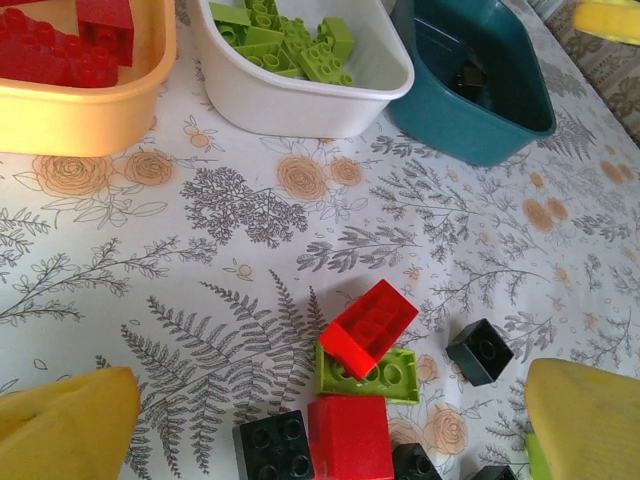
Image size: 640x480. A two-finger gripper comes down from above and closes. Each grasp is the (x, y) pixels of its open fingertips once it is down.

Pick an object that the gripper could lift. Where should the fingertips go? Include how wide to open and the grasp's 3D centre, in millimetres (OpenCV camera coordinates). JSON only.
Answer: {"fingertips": [[431, 344], [505, 380]], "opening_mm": 64, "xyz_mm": [101, 85, 268]}

